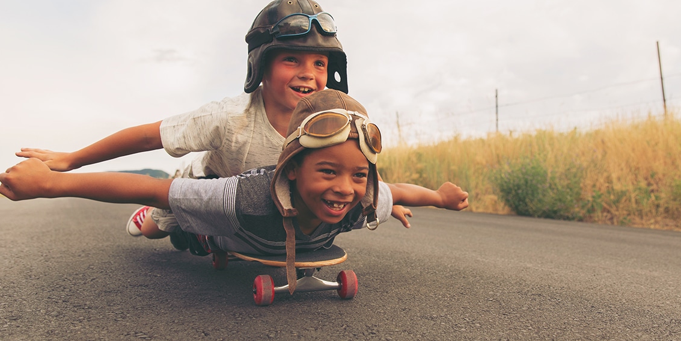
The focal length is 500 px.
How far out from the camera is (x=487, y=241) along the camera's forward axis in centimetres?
411

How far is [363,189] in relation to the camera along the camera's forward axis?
1.84 meters

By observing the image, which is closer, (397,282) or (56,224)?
(397,282)

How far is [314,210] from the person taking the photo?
187 cm

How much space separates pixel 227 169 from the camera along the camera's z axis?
2541 millimetres

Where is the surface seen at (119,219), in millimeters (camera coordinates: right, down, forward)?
(-2397, 535, 5456)

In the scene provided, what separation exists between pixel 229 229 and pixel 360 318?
630mm

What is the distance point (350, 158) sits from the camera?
176cm

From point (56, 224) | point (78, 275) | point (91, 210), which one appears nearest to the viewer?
point (78, 275)

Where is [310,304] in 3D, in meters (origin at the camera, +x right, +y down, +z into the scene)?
(-0.12, 0.53, 1.99)

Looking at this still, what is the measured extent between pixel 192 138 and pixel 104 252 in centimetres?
141

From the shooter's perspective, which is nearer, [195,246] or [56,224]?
[195,246]

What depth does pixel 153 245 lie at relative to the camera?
12.0ft

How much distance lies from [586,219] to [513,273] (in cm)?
434

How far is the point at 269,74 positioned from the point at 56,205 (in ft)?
23.9

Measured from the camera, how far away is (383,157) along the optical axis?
10831 millimetres

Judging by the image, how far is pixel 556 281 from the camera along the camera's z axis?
2595mm

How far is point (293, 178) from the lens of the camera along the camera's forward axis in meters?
1.88

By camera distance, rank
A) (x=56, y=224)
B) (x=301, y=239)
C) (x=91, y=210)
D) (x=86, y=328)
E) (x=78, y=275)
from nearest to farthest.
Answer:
1. (x=86, y=328)
2. (x=301, y=239)
3. (x=78, y=275)
4. (x=56, y=224)
5. (x=91, y=210)

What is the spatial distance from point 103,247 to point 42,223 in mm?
2032

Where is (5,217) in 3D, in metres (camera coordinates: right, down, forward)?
(-3.81, 0.53, 5.72)

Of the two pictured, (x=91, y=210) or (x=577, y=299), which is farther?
(x=91, y=210)

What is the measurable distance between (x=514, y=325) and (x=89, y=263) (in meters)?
2.30
